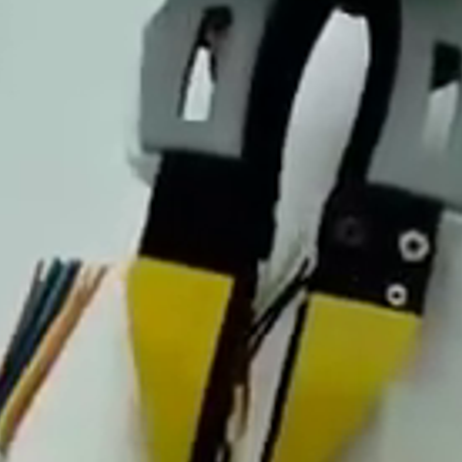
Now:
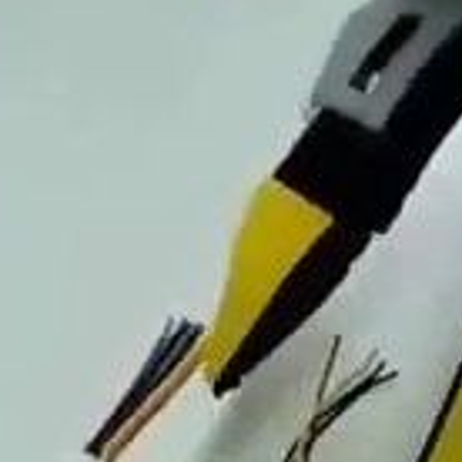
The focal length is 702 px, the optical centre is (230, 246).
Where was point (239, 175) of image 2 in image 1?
[84, 100]
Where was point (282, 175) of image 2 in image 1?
moved
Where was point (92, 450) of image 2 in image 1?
out of view
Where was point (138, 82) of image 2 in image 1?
out of view
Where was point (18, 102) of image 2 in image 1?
out of view
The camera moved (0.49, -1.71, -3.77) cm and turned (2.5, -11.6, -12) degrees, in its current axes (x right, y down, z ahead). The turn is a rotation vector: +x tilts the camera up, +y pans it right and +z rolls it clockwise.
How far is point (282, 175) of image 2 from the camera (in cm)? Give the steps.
In image 1: it moved, so can't triangulate
Depth ≈ 16.1 cm
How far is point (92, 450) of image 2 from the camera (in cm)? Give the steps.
In image 1: out of view, so can't triangulate
Depth ≈ 18.3 cm
